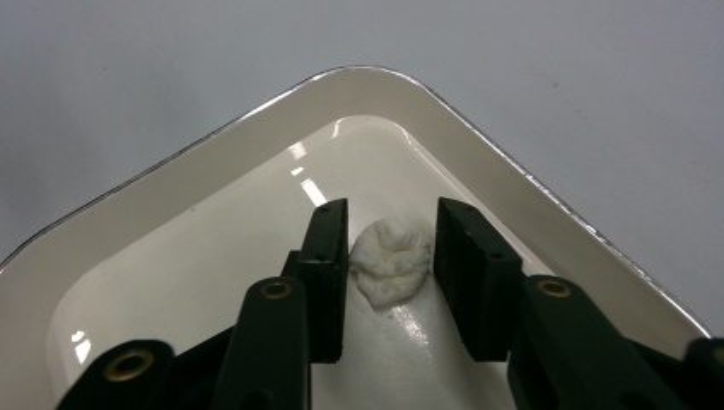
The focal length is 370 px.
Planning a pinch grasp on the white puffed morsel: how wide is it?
23mm.
